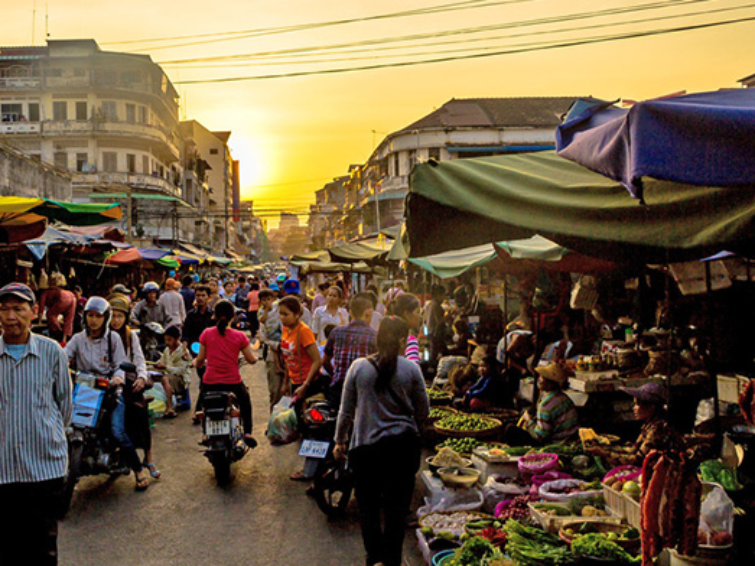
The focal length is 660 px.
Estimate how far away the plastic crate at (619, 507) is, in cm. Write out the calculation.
Opposite edges: (602, 485), (638, 529)
Actual size ≈ 43.0 cm
Apparent size = sqrt((638 - 602)^2 + (529 - 485)^2) = 57 px
Depth = focal length * actual size / apparent size = 660 * 43.0 / 57 = 497.9 cm
